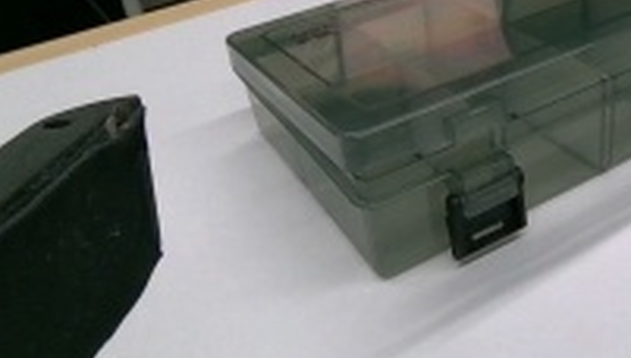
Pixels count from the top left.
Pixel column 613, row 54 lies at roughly 0.217 m from the camera.
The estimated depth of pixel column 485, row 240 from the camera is 0.221 m.
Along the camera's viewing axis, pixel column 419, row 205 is 0.212 m out.
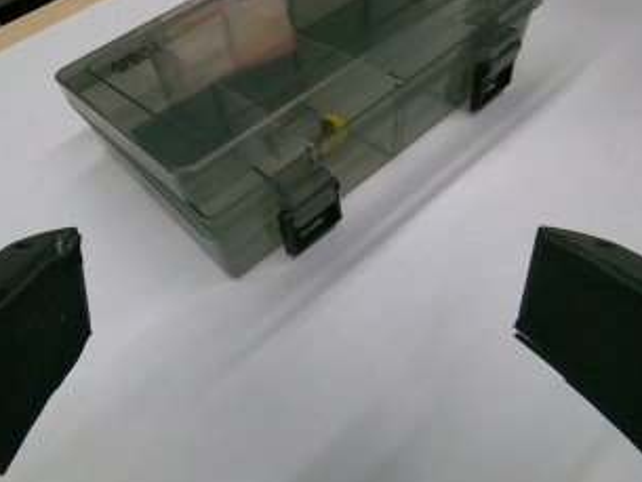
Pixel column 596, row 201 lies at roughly 0.197 m from the camera.
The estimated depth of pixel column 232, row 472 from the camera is 0.142 m.
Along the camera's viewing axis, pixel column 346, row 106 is 0.169 m out.
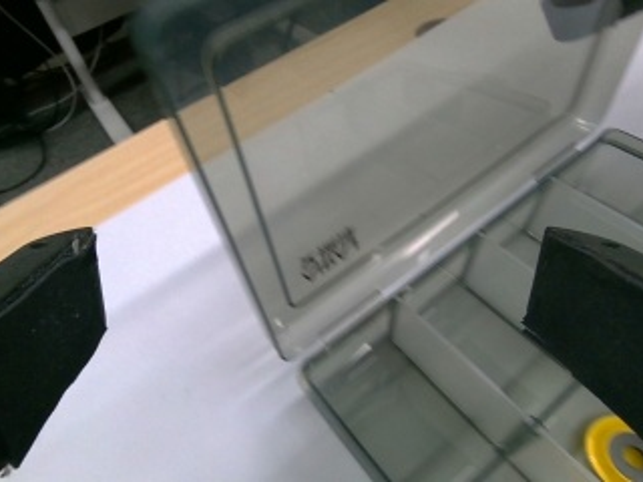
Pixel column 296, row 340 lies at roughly 0.170 m from the camera.
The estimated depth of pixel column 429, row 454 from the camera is 0.181 m.
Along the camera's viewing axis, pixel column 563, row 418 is 0.185 m out.
